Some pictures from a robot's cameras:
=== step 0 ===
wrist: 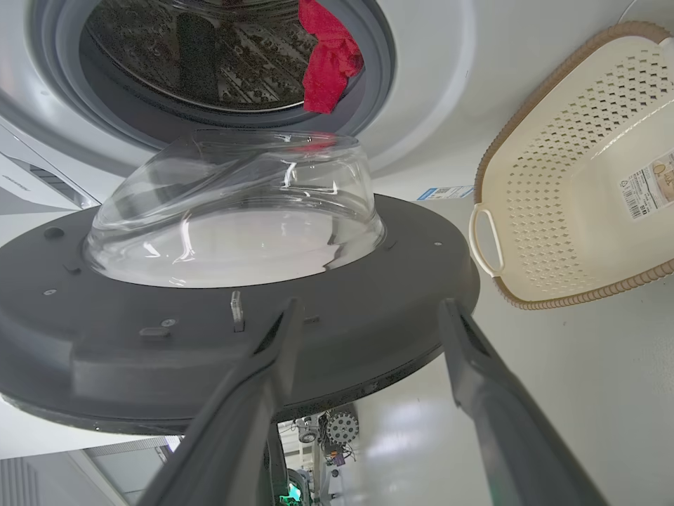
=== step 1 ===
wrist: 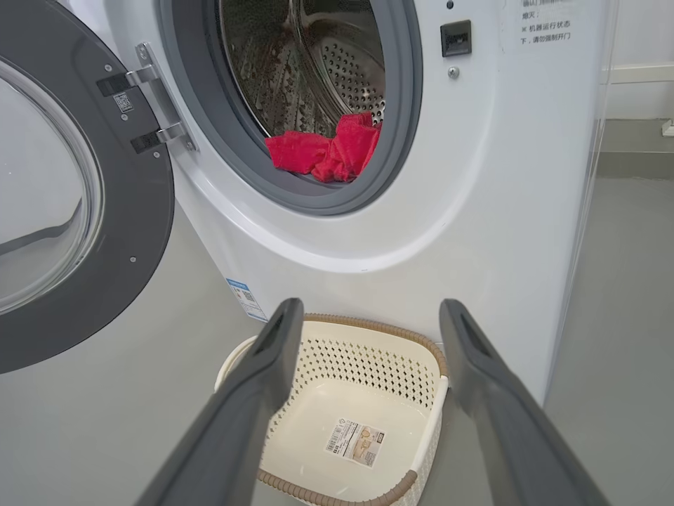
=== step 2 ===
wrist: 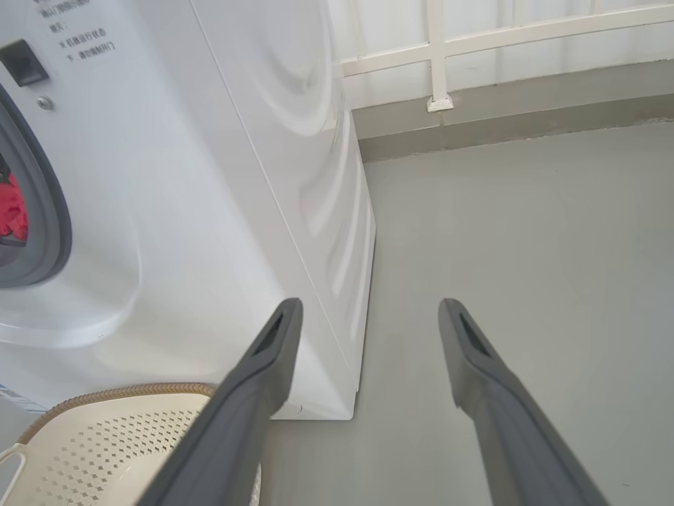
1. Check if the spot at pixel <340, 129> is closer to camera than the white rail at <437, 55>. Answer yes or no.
yes
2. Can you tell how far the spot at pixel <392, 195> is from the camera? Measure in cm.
It's 91.7 cm away.
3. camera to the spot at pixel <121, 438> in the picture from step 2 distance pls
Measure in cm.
Around 50.0 cm.
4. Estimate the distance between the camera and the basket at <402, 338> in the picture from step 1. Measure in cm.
About 48.5 cm from the camera.
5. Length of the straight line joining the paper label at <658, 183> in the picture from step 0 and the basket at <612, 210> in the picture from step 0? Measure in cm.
Around 6.9 cm, point to point.
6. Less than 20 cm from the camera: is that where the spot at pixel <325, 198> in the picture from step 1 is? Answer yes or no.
no
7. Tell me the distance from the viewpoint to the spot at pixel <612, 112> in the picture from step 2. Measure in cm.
88.0 cm.
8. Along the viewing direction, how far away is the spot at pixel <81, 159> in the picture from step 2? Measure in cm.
25.4 cm from the camera.
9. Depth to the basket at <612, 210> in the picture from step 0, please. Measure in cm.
It's roughly 46.0 cm from the lens.
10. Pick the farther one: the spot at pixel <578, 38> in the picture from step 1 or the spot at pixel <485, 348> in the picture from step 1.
The spot at pixel <578, 38> in the picture from step 1 is further.
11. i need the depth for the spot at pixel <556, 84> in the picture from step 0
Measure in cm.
The camera is 38.4 cm from the spot at pixel <556, 84> in the picture from step 0.
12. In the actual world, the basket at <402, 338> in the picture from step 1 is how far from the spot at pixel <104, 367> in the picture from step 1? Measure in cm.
I get 76.3 cm.
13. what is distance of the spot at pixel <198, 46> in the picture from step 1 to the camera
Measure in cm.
Roughly 47.9 cm.
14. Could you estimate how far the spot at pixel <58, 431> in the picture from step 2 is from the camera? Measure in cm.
It's about 45.6 cm away.
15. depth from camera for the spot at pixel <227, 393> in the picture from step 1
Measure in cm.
Roughly 7.5 cm from the viewpoint.
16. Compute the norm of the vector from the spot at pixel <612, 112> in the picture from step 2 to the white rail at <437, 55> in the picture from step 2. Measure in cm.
49.7 cm
